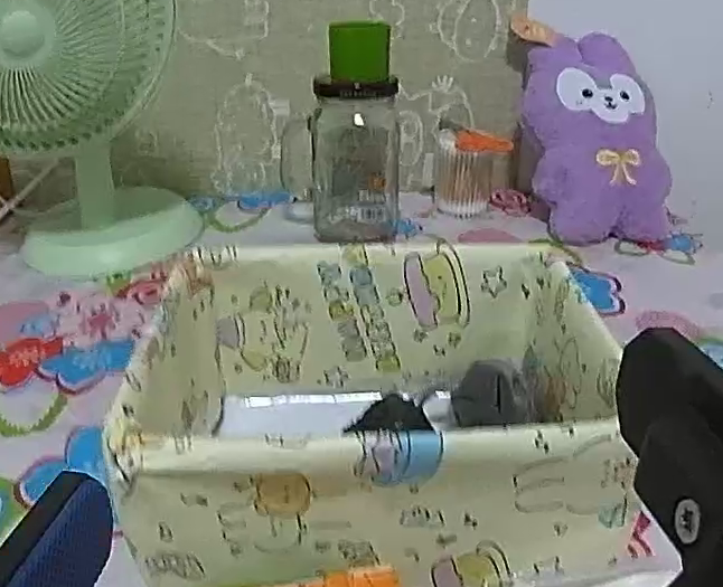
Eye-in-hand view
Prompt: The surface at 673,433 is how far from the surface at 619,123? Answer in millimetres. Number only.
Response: 566

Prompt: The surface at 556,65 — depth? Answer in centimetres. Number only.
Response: 61.1

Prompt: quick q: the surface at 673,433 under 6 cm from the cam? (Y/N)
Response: N

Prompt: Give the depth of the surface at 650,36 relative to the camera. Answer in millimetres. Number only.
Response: 653

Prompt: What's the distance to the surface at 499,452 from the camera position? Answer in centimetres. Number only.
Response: 21.6

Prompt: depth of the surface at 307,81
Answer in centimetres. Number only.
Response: 66.4

